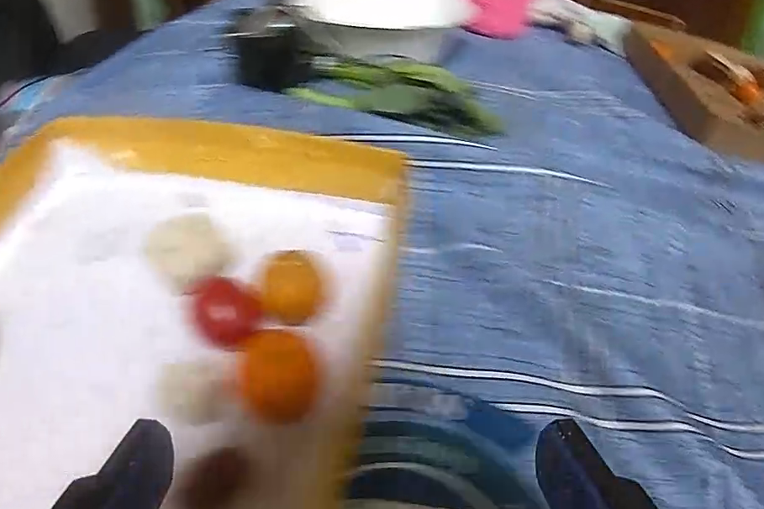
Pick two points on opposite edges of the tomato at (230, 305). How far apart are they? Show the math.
Physical size ≈ 2.8 cm
Edge pixels: (195, 329), (253, 291)
Apparent size = sqrt((253 - 195)^2 + (329 - 291)^2) = 69 px
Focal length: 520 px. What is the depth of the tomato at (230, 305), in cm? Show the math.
Depth = focal length * physical size / apparent size = 520 * 2.8 / 69 = 21.1 cm
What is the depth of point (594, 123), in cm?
35.2
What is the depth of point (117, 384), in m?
0.201
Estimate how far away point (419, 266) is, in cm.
25.0
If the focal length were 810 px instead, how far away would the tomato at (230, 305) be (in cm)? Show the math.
Depth = focal length * physical size / apparent size = 810 * 2.8 / 69 = 32.9 cm
